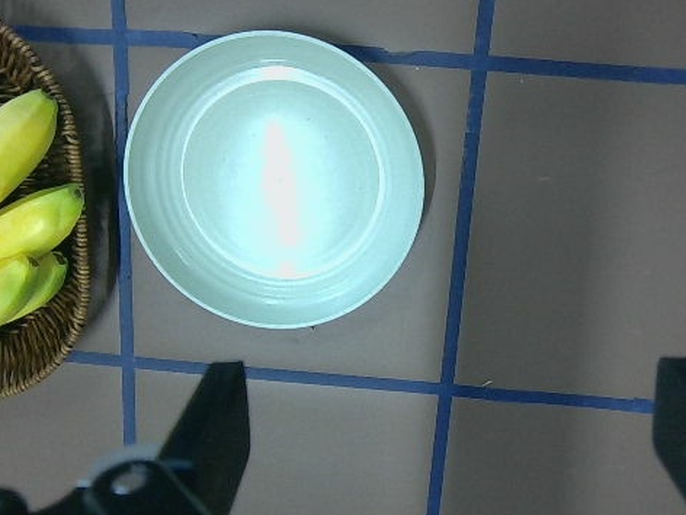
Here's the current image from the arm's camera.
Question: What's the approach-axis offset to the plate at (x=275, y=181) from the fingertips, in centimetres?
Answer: 30.3 cm

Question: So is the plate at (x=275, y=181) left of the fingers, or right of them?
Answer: Left

